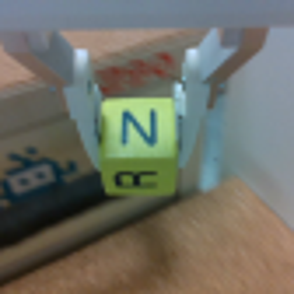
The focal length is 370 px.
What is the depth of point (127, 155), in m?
0.177
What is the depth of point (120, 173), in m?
0.191
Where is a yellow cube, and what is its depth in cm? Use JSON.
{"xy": [138, 145], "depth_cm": 18.0}
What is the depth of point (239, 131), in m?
0.498
